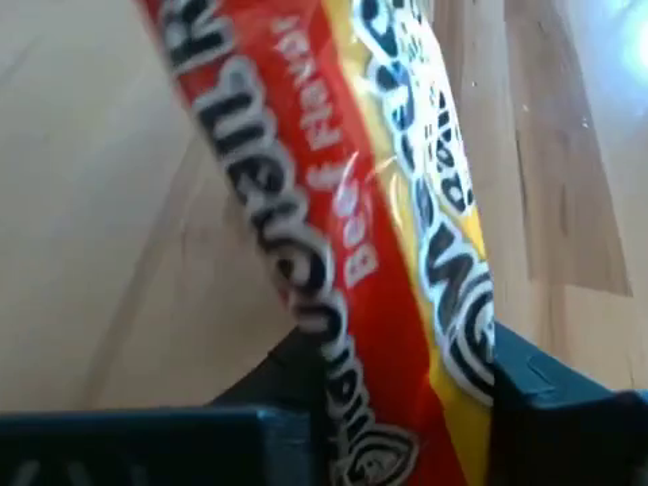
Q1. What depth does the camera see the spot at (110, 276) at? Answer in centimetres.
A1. around 14.7 cm

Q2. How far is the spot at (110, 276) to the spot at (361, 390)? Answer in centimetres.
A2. around 11.1 cm

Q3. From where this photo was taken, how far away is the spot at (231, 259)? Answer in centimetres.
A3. around 15.4 cm

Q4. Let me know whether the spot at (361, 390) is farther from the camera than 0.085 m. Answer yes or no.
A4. no

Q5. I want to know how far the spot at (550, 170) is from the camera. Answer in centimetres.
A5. around 19.5 cm

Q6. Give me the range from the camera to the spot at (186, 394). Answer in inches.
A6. around 5.1 in

